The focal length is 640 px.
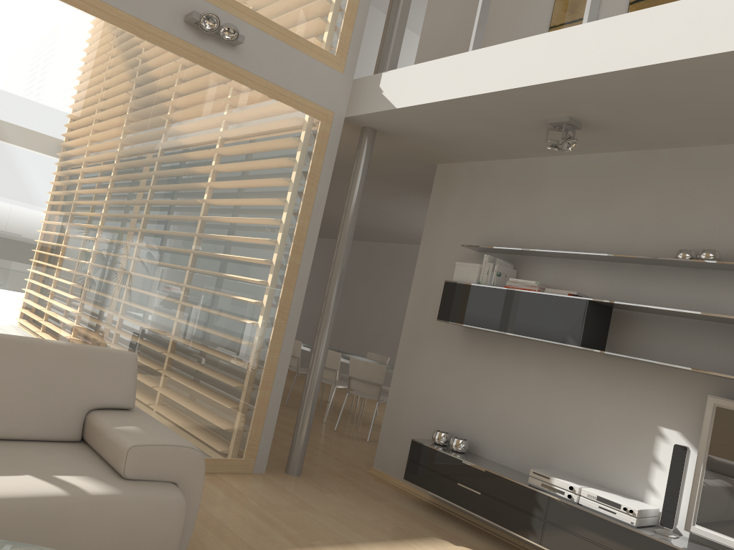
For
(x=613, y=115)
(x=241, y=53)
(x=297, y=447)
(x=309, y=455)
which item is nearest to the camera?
(x=613, y=115)

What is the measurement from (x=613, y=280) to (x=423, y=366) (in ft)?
5.60

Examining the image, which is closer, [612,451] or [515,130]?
[612,451]

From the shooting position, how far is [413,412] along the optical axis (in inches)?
202

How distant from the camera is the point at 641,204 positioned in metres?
4.06

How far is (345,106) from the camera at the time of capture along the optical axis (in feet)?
15.7

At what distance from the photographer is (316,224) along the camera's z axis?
4.72 meters

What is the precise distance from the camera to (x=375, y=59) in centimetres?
869

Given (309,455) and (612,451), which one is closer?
(612,451)

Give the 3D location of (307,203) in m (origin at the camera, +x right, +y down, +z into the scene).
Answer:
(-0.44, -0.53, 4.64)

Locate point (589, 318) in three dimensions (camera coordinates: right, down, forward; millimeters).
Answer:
(1359, 265, 3881)

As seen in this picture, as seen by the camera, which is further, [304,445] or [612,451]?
[304,445]

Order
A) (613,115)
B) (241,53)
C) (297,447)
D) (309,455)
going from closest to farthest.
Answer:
1. (613,115)
2. (241,53)
3. (297,447)
4. (309,455)

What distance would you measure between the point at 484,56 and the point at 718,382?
2287 mm

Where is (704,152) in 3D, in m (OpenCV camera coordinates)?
(2.03, -0.74, 3.83)

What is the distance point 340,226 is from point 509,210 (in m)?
1.29

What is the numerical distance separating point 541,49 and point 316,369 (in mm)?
2687

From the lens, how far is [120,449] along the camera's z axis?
8.33 feet

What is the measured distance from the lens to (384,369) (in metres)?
6.72

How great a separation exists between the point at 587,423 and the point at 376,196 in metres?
4.21

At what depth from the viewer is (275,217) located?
4.49m

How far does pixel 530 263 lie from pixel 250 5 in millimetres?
2624

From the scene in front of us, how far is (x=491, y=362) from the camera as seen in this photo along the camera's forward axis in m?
4.67
